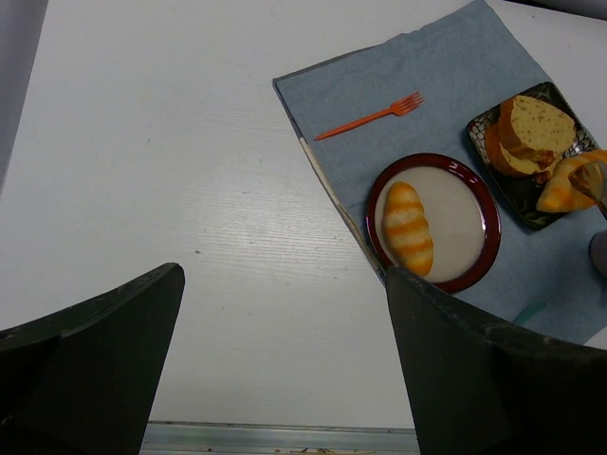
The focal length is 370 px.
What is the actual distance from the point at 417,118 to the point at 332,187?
17.9cm

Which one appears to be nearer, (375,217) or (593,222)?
(375,217)

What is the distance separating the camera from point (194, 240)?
49.6 cm

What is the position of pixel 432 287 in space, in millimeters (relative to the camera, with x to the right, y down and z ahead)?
(43, 18, 118)

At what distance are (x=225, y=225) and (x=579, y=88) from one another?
63.9cm

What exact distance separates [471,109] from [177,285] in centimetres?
58.8

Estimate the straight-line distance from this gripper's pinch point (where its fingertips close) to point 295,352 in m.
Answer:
0.365

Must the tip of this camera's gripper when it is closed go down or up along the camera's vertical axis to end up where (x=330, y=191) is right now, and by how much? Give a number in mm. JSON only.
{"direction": "up", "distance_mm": 74}

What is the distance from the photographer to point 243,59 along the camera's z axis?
55.7cm

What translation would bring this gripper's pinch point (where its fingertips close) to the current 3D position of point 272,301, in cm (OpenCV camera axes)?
(-2.6, 7.7, 34.4)

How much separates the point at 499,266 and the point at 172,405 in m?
0.488

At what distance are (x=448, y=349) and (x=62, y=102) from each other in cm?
58.9

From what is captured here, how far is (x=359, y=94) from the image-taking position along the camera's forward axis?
567 mm

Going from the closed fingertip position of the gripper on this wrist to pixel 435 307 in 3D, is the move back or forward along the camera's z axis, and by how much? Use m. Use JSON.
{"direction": "back", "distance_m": 0.050}

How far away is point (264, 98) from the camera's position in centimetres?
54.9

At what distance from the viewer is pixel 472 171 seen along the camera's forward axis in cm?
54.9

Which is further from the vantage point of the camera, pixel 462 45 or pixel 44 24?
pixel 462 45

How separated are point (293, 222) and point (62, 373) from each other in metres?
0.448

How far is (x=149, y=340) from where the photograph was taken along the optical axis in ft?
0.388

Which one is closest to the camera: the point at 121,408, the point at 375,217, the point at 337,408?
the point at 121,408

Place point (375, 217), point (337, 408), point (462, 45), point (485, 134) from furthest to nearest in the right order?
point (462, 45)
point (485, 134)
point (375, 217)
point (337, 408)

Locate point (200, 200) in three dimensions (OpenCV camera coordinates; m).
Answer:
(-0.130, -0.042, 0.507)

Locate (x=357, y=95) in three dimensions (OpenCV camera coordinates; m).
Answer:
(0.093, -0.207, 0.566)

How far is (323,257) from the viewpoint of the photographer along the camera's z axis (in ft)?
1.690

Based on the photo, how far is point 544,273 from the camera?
0.553 meters

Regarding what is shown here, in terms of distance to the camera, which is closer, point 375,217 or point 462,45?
point 375,217

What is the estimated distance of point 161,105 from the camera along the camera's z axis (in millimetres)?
526
